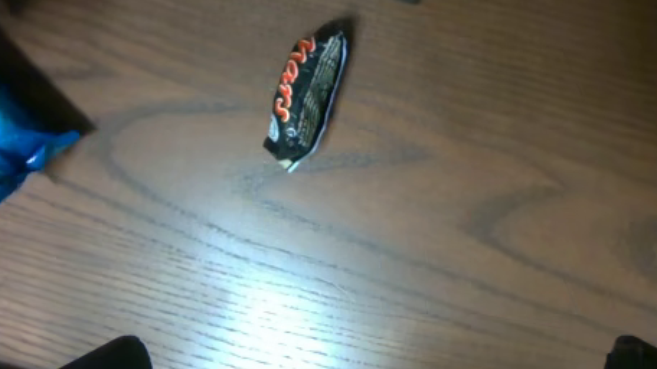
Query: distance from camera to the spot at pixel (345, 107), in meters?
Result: It's about 0.276 m away.
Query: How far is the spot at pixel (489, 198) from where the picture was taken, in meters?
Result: Close to 0.269 m.
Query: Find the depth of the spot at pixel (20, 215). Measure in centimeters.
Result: Roughly 30.9 cm.
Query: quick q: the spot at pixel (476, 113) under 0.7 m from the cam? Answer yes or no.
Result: yes
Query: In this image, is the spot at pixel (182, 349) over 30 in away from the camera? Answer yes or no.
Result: no
